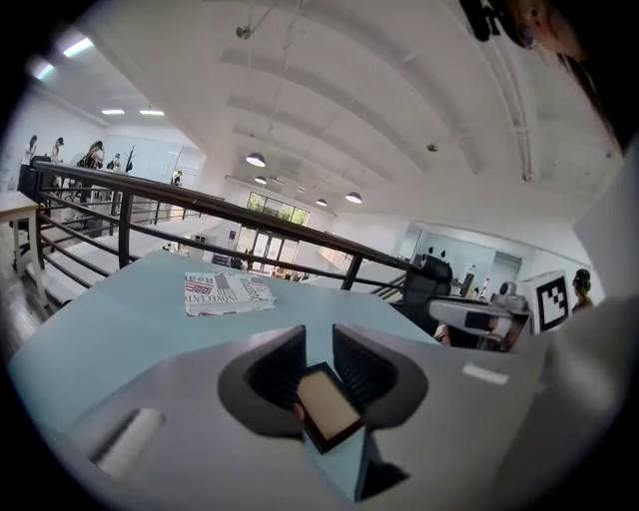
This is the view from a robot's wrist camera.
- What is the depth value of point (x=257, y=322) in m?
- 0.35 metres
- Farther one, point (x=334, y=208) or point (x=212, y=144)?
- point (x=334, y=208)
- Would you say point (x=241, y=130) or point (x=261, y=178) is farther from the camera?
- point (x=261, y=178)
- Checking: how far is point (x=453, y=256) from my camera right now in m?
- 3.91 metres
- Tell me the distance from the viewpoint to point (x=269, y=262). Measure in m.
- 0.77 metres
